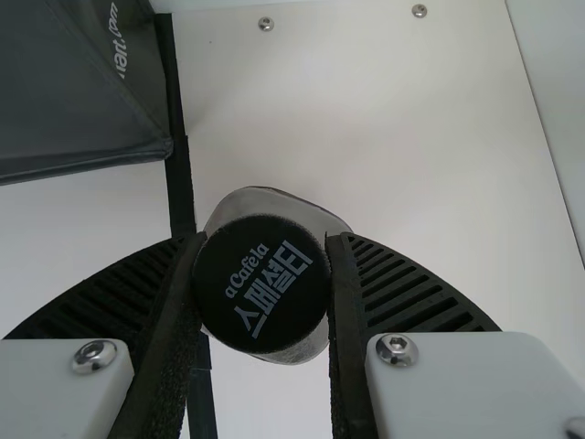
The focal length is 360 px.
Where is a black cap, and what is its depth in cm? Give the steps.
Position in the image: (260, 272)
Endpoints: (246, 217), (279, 349)
Size in the image = sqrt((279 - 246)^2 + (349 - 217)^2) = 136 px
Physical size ≈ 3.6 cm
Depth = focal length * physical size / size in the image = 360 * 3.6 / 136 = 9.5 cm
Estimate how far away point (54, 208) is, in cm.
26.8
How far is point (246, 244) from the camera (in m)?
0.094
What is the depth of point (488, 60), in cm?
31.9
